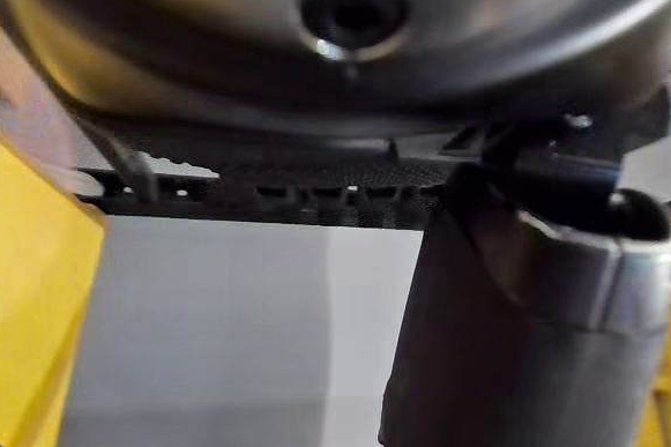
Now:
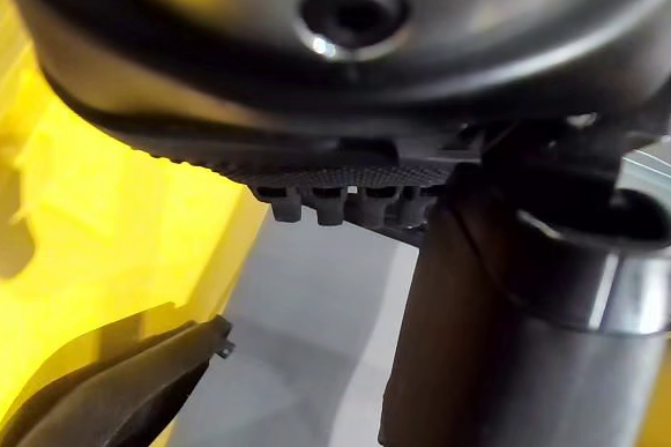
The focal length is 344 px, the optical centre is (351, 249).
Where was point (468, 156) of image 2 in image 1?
on the gripper
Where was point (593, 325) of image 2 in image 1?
moved
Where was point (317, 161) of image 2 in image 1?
on the gripper
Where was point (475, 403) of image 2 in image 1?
on the gripper
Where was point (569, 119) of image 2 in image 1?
on the gripper
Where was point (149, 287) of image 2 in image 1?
out of view
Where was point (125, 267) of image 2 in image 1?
out of view
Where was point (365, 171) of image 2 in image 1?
on the gripper
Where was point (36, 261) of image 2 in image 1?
out of view
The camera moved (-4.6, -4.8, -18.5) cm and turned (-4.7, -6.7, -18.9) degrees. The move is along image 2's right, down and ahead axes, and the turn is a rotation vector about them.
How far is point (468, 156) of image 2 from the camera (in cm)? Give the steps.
Same point in image 1: it moves with the camera, so can't triangulate
Depth ≈ 5.8 cm
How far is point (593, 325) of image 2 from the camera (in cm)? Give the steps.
Same point in image 1: it moved, so can't triangulate
Depth ≈ 4.1 cm
